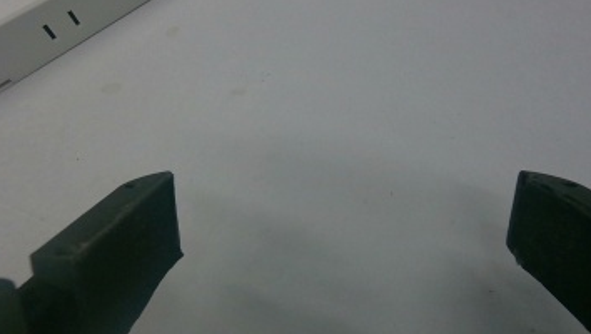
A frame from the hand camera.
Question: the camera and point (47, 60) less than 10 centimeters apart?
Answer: no

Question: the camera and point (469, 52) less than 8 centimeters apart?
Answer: no

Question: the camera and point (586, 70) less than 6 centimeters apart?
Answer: no

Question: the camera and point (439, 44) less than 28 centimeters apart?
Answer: yes

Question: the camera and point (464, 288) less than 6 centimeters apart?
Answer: no

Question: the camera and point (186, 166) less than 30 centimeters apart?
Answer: yes

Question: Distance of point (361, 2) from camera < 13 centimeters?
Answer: no

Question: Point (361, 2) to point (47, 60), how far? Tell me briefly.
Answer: The estimated distance from point (47, 60) to point (361, 2) is 15.6 centimeters.

